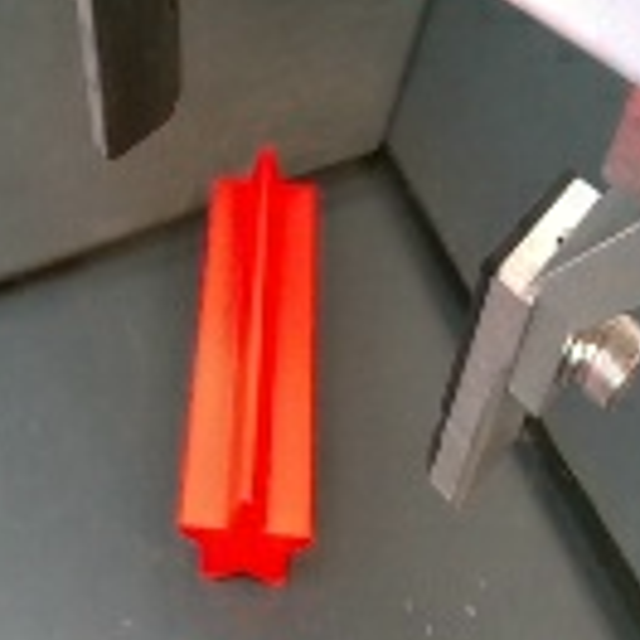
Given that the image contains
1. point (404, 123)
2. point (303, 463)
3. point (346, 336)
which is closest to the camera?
point (303, 463)

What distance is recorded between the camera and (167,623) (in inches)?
7.81

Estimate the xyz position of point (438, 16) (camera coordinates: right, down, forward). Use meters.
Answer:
(0.042, -0.082, 0.291)

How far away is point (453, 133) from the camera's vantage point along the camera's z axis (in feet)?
0.908

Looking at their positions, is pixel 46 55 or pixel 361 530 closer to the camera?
pixel 361 530

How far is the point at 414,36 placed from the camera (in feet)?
0.965

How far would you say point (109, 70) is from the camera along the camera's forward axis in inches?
6.14

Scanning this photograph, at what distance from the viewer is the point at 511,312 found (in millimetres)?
109

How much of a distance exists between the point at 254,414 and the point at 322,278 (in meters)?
0.079

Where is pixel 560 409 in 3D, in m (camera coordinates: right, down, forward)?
(0.070, 0.020, 0.233)

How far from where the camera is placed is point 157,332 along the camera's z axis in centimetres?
24.9

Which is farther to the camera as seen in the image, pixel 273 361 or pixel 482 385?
pixel 273 361

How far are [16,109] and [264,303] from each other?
98mm

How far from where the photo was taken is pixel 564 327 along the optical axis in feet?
0.352

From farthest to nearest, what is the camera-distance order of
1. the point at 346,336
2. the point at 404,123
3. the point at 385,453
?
1. the point at 404,123
2. the point at 346,336
3. the point at 385,453

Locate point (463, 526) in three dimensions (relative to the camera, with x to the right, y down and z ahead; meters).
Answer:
(0.041, 0.045, 0.225)

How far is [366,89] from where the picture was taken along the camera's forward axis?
0.288 meters

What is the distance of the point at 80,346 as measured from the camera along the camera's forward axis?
0.796 ft

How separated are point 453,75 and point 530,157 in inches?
1.63

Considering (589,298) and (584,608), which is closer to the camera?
(589,298)

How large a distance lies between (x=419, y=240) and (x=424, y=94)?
40 millimetres

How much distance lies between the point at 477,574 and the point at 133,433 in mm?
106

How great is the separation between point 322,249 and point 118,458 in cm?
9.5
